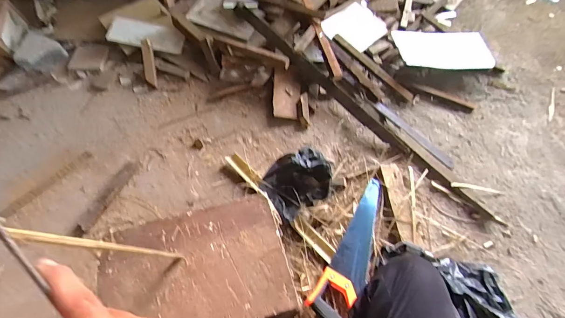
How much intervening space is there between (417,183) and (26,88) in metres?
1.300

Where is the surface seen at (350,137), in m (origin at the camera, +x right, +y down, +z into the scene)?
(0.217, -0.069, 1.029)

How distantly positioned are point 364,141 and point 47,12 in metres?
1.257

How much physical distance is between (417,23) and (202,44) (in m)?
0.860

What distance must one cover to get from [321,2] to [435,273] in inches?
41.15

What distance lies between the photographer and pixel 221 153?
957 millimetres

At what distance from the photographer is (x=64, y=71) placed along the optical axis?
3.668ft

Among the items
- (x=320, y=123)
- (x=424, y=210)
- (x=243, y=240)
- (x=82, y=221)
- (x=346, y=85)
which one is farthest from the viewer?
(x=346, y=85)

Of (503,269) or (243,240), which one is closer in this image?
(243,240)

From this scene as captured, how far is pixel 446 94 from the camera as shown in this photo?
1124 millimetres

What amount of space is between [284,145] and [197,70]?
0.435 meters

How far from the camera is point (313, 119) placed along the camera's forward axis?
40.57 inches

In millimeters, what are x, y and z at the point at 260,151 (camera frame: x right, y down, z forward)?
(-66, -22, 963)

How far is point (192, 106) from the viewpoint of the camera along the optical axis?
1054mm

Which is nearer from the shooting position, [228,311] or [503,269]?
[228,311]

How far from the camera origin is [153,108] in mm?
1050

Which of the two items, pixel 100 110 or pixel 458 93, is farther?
pixel 458 93

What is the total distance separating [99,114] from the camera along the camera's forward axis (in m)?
1.023

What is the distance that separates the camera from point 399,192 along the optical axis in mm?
893

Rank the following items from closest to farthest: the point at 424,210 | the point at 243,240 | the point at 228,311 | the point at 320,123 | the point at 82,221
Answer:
the point at 228,311 → the point at 243,240 → the point at 82,221 → the point at 424,210 → the point at 320,123

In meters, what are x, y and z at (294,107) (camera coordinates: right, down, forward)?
(0.039, -0.161, 1.014)

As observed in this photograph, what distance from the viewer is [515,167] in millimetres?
1001

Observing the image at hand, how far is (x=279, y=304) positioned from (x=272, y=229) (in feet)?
0.436
